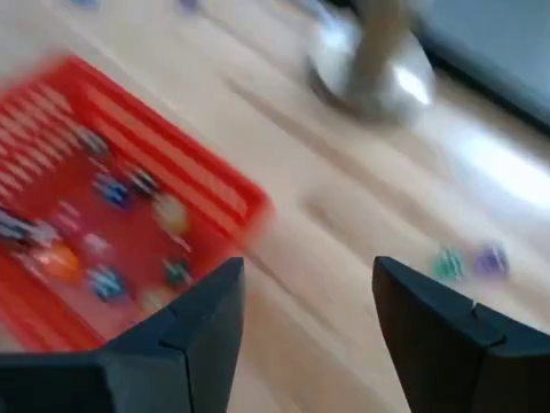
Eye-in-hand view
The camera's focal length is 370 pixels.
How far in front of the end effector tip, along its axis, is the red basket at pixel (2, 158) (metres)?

0.103 m

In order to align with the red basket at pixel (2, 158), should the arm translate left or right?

left

